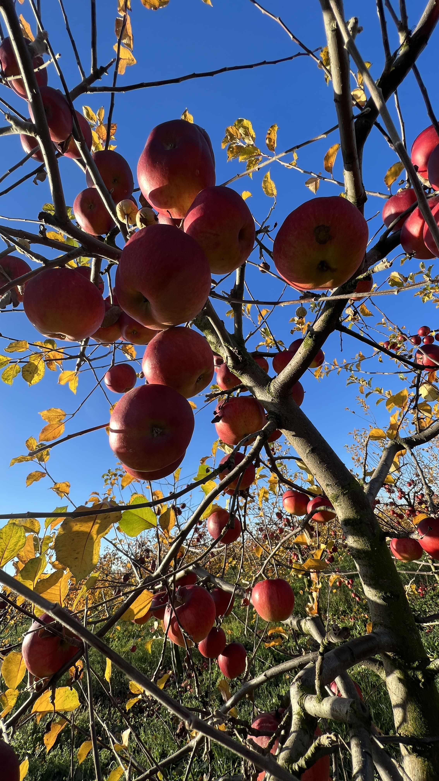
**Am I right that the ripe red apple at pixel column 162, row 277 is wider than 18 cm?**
nope

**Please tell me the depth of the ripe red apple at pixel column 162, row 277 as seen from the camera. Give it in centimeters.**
33.1 cm

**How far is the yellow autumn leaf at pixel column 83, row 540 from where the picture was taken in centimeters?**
32.6 cm

